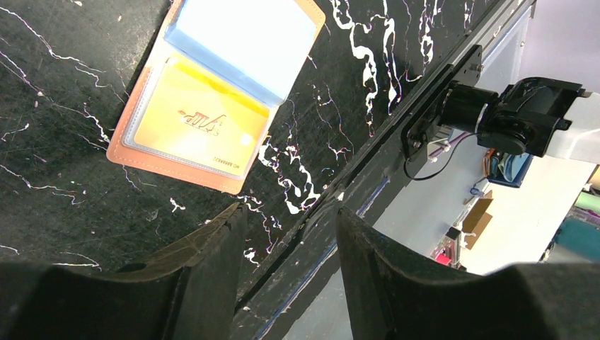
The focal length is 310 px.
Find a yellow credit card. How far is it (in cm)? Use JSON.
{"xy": [203, 122], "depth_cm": 20.0}
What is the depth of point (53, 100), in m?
0.153
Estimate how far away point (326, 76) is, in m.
0.276
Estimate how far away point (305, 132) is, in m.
0.287
